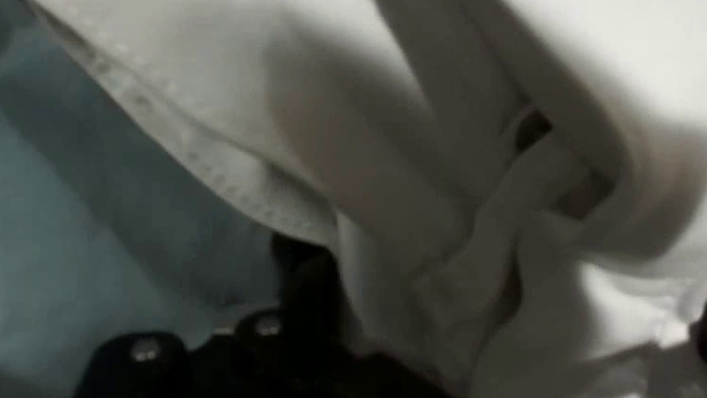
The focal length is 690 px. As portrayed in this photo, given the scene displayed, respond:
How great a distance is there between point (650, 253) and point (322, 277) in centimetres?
6.1

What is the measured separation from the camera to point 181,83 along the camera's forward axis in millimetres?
139

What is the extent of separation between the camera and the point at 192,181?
0.511ft

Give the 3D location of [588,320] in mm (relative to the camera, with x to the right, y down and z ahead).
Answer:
(41, 21, 119)

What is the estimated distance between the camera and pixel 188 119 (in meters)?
0.14

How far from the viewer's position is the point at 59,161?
6.05 inches

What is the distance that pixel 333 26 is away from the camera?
141mm

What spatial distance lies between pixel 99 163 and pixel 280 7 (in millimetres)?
53

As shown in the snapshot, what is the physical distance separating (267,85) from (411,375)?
0.234 ft

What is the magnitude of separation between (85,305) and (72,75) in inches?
1.99

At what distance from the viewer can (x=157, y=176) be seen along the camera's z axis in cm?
15.5

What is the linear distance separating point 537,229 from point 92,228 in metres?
0.09

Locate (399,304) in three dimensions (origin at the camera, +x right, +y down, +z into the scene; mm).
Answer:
(9, 22, 140)

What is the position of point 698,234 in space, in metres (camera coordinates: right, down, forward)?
(0.059, 0.006, 0.115)

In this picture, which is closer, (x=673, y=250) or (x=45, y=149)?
(x=673, y=250)

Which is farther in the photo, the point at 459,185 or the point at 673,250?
the point at 459,185

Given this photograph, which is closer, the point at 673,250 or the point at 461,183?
the point at 673,250

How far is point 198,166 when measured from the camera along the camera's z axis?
145 mm

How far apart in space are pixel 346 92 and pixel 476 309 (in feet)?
0.17

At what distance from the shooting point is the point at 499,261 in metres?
0.13

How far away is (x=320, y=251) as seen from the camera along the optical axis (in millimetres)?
146
